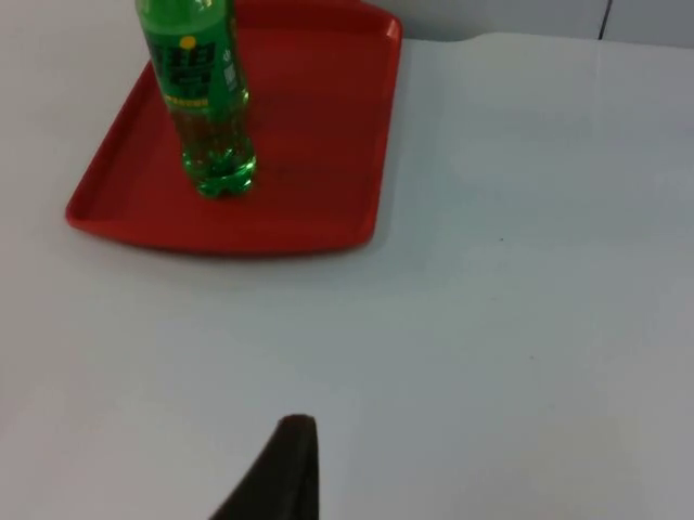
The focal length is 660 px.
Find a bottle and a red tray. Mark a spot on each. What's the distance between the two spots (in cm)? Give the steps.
Bottle: at (189, 33), depth ≈ 45.0 cm
Red tray: at (319, 60), depth ≈ 69.8 cm
Gap across the image ≈ 10.1 cm
Depth gap = 69.8 - 45.0 = 24.8 cm
Straight-line distance = √(gap across the image² + depth gap²) = √(10.1² + 24.8²) = 26.8 cm
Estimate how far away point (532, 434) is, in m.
0.416
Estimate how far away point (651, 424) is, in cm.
41.7
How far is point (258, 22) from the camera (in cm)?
73.8
